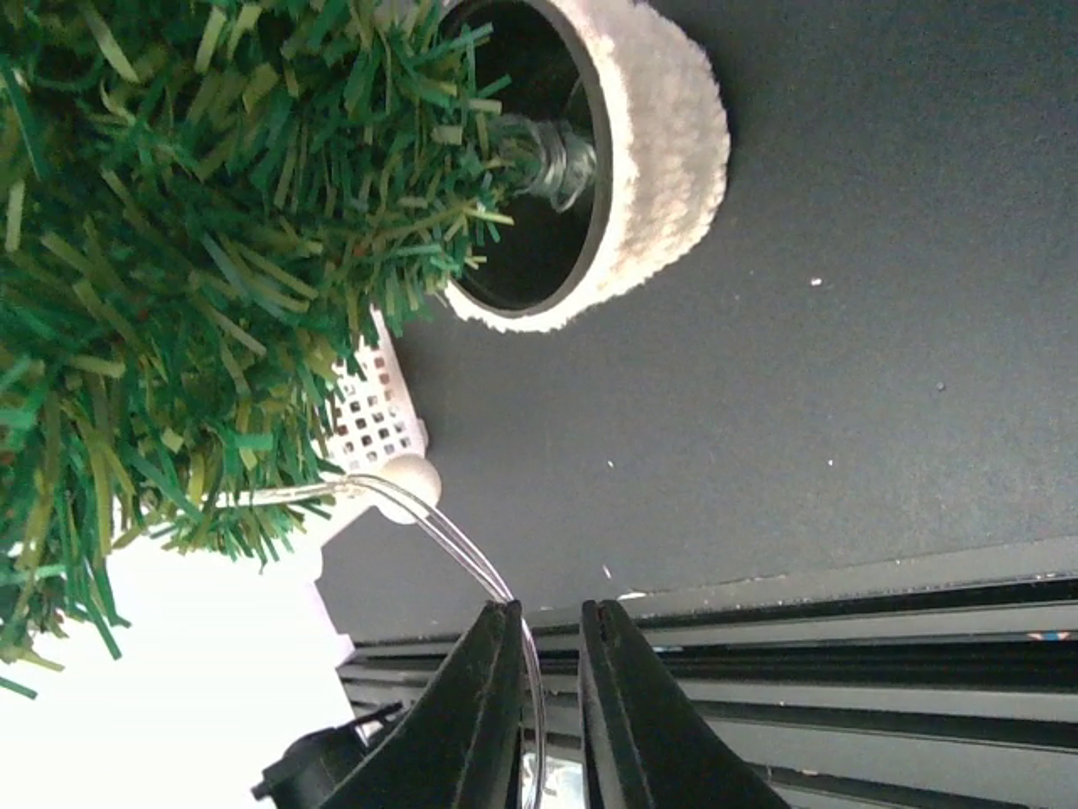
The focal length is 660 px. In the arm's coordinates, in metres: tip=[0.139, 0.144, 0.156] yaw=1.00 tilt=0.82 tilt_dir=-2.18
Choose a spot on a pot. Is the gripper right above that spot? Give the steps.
Pot: at (603, 66)
Where the gripper would land: (938, 370)
Error right in the picture ≈ -0.072 m
Error up in the picture ≈ 0.079 m
Picture right, in the arm's axes = (cos(yaw), sin(yaw)) = (cos(1.00), sin(1.00)) = (0.540, 0.841)
Picture up, in the arm's axes = (-sin(yaw), cos(yaw)) = (-0.841, 0.540)
Move = error right × picture right + error up × picture up = -0.072 × (0.540, 0.841) + 0.079 × (-0.841, 0.540) = (-0.105, -0.018) m
Goal = tip + move = (0.139, 0.144) + (-0.105, -0.018) = (0.034, 0.126) m
Distance to move = √((-0.105)² + (-0.018)²) = 0.107 m
Lined up (within 0.02 m)? 0.107 ≥ 0.02, so no
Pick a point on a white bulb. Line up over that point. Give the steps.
White bulb: at (413, 472)
Where the gripper would land: (938, 370)
Error right in the picture ≈ -0.267 m
Error up in the picture ≈ -0.138 m
Picture right, in the arm's axes = (cos(yaw), sin(yaw)) = (cos(1.00), sin(1.00)) = (0.540, 0.841)
Picture up, in the arm's axes = (-sin(yaw), cos(yaw)) = (-0.841, 0.540)
Move = error right × picture right + error up × picture up = -0.267 × (0.540, 0.841) + (-0.138) × (-0.841, 0.540) = (-0.028, -0.299) m
Goal = tip + move = (0.139, 0.144) + (-0.028, -0.299) = (0.111, -0.155) m
Distance to move = √((-0.028)² + (-0.299)²) = 0.300 m
Lined up before the move (within 0.02 m)? 0.300 ≥ 0.02, so no
